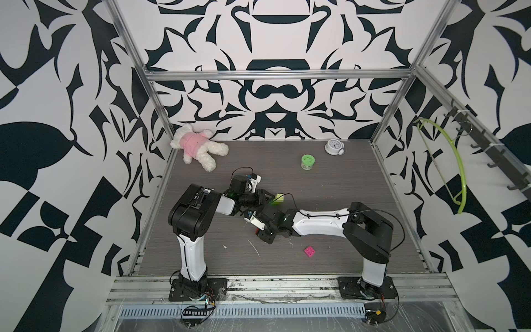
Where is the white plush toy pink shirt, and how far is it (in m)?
(194, 144), 1.080 m
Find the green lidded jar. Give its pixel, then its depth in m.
(307, 160), 1.080 m
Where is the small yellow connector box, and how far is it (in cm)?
(374, 313), 71.8 cm
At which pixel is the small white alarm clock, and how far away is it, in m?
(335, 147), 1.156 m
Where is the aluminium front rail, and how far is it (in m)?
(124, 290), 0.765 m
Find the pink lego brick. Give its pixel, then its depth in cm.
(309, 251), 82.1 cm
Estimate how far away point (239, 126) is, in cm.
120.1
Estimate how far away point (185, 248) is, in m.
0.567
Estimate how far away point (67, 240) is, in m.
0.589
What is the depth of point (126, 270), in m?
0.838
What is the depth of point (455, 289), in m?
0.755
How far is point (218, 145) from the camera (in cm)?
113.5
